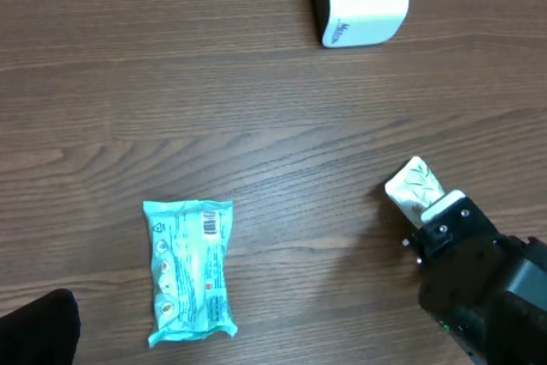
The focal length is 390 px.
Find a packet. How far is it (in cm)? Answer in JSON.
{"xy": [190, 223], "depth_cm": 36.8}
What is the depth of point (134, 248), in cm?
37.2
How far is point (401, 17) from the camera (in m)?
0.41
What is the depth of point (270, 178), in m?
0.41
